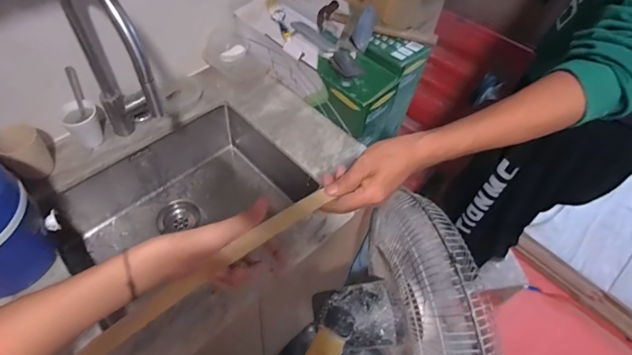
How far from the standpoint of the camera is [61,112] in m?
0.752

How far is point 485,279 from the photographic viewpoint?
144.0 cm

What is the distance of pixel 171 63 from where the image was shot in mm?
901

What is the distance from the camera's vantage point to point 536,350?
159.4cm

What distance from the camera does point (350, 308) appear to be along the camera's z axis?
620mm

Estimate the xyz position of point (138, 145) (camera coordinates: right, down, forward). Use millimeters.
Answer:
(-419, -77, 823)

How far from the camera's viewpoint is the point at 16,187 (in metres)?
0.528

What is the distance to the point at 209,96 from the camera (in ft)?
2.992

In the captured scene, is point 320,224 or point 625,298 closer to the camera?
point 320,224

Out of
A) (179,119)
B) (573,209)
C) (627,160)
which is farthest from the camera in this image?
(573,209)

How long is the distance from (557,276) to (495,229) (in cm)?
82.6

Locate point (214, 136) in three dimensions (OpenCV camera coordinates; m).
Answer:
(-0.309, -0.126, 1.082)

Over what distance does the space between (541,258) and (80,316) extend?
1735 millimetres

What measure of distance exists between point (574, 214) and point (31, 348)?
1923mm

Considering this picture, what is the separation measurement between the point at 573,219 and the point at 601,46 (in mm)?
1509

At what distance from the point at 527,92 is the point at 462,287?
0.248 m

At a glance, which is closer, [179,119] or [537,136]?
[537,136]

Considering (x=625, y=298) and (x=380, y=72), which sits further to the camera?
(x=625, y=298)

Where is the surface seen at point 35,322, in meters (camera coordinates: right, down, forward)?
(-0.263, 0.136, 0.323)

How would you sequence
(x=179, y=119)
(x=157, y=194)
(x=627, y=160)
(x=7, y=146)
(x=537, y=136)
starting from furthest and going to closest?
(x=157, y=194), (x=179, y=119), (x=627, y=160), (x=7, y=146), (x=537, y=136)

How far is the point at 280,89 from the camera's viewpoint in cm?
96.8

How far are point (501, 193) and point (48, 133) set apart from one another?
103.9 centimetres

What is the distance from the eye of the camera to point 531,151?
778 mm
